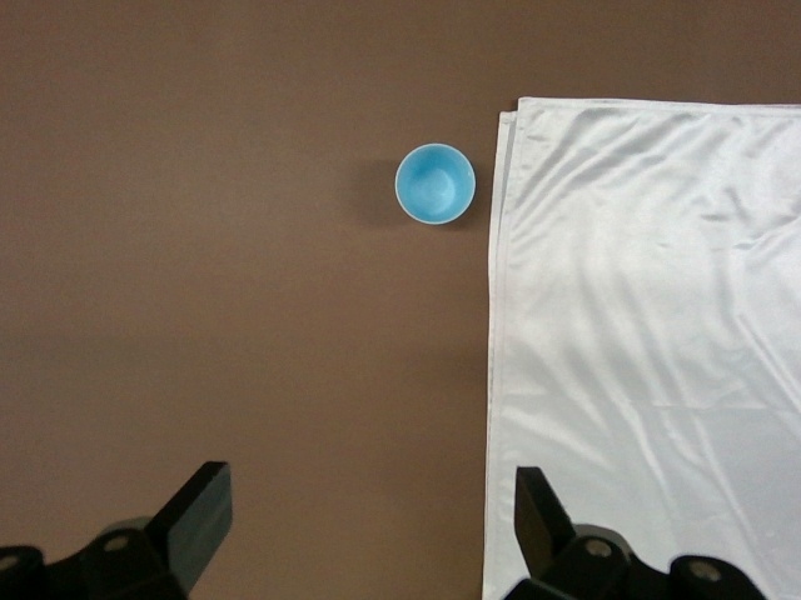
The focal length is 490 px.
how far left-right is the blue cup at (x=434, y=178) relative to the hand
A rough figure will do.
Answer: Right by 4 centimetres
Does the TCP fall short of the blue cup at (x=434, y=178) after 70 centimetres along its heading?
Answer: Nope
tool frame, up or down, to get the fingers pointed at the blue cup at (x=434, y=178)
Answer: Up
